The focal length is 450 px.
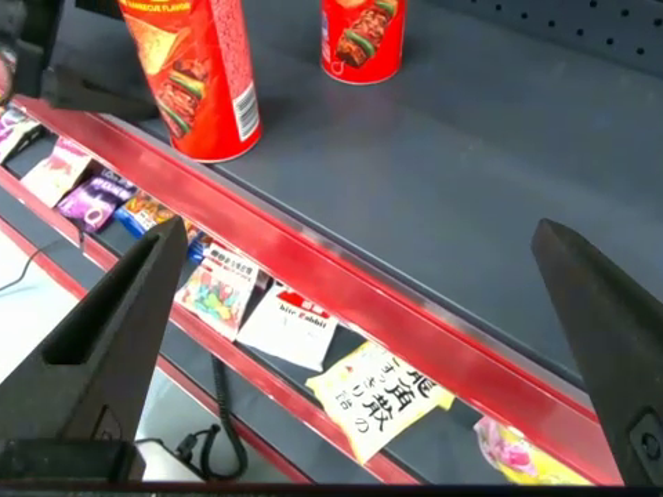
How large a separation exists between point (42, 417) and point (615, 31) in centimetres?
46.2

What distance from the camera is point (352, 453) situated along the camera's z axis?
1.972 feet

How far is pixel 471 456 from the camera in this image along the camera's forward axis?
587 mm

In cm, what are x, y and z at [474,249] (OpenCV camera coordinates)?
(8.2, 0.1, 26.4)

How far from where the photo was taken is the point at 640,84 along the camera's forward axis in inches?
14.67

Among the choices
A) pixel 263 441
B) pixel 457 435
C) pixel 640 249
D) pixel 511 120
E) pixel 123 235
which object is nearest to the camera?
pixel 640 249

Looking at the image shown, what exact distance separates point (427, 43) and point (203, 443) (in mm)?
996

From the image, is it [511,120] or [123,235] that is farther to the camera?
[123,235]

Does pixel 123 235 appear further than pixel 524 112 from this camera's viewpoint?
Yes

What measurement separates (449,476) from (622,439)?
554 mm

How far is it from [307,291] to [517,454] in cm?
39.5

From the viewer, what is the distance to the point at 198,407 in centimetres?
109.9

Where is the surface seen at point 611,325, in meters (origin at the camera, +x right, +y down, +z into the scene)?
(0.057, 0.016, 0.094)

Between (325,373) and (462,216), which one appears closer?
(462,216)

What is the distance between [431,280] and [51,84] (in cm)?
26.7

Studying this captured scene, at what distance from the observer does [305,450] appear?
0.956 m

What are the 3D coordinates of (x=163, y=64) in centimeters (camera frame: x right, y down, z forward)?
(-9.1, -9.9, 24.2)

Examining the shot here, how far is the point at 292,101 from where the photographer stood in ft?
1.131

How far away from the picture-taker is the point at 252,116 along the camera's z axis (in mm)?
294

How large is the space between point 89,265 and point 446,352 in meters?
1.221

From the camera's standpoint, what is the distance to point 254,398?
1.016 metres

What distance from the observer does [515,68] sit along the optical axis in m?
0.380

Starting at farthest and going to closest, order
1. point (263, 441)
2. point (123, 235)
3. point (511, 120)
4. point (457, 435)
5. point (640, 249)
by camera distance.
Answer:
1. point (263, 441)
2. point (123, 235)
3. point (457, 435)
4. point (511, 120)
5. point (640, 249)
